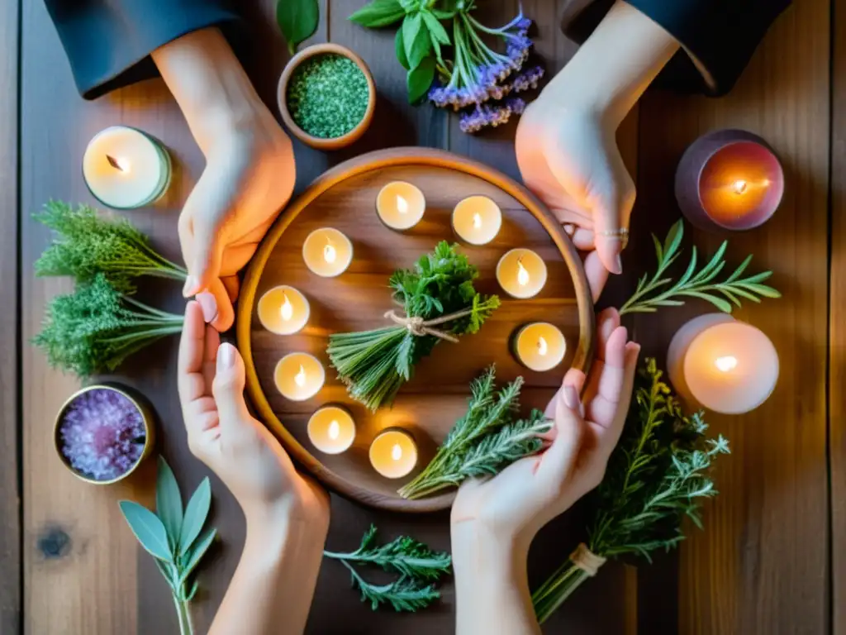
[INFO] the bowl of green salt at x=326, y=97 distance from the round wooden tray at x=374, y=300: 7 in.
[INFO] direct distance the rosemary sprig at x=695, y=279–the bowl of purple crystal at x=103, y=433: 19 in.
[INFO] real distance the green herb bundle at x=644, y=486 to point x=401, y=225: 11 in.
